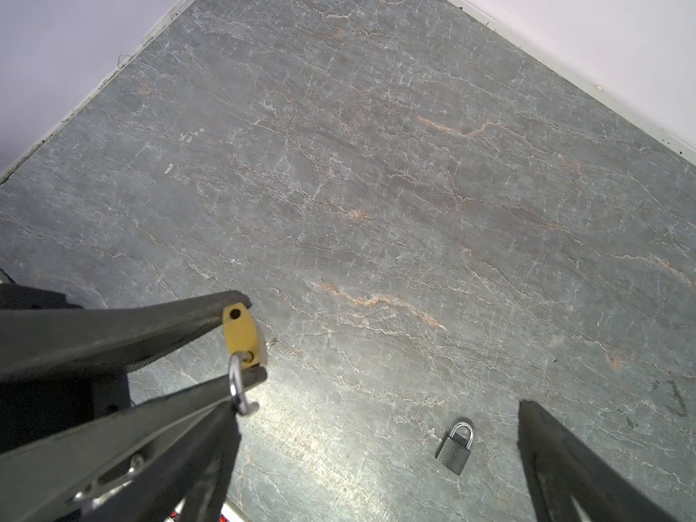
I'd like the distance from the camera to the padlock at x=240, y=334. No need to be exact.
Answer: 12cm
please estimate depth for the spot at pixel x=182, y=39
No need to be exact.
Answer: 48cm
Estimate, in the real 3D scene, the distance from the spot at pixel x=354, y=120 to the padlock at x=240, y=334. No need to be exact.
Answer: 39cm
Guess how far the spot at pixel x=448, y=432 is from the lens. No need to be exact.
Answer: 35cm
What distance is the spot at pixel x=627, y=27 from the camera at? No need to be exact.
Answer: 35cm
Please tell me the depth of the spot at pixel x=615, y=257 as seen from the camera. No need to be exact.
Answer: 36cm
